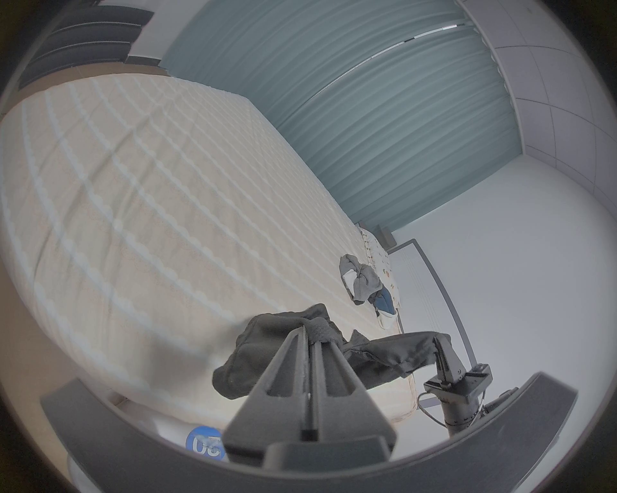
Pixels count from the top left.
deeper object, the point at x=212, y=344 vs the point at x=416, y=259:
point at x=416, y=259
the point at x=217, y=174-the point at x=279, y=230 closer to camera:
point at x=217, y=174
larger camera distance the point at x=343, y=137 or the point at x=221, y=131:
point at x=343, y=137
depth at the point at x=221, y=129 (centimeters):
49
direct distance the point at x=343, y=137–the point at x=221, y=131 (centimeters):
121
